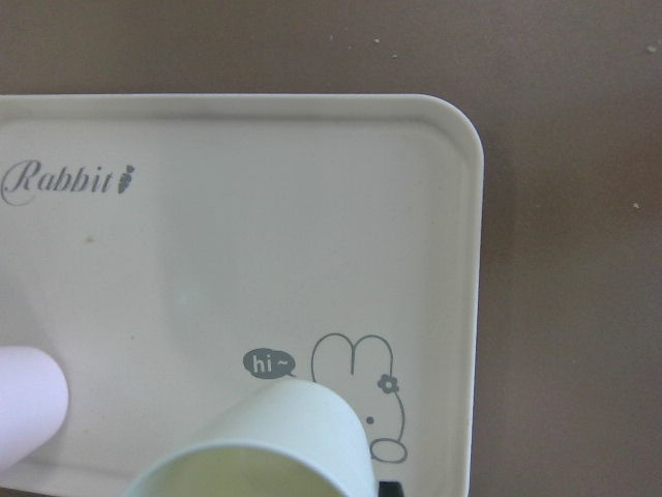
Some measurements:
So how far away from us is the spot at pixel (413, 416) in this picture? I need it in inches. Just the number. 9.5
Let me check the distance from the spot at pixel (559, 168) to the spot at pixel (450, 342). I need it in inches. Just the number. 4.0
does the spot at pixel (145, 268) sit further than 20 inches away from the lens
True or false? false
What's the range from the camera to the spot at pixel (341, 216)? I need it in inches. Just the number. 9.9
Give the depth of the spot at pixel (201, 91) relative to the camera. I need it in inches. Just the number. 10.6
So is the spot at pixel (218, 192) further from the camera than 24 inches, would you say? True or false? false
Find the distance between the spot at pixel (559, 168) and the camera. I need it in inches. Just the number. 9.3
depth from camera for the spot at pixel (450, 342)
I need it in inches. Just the number. 9.4
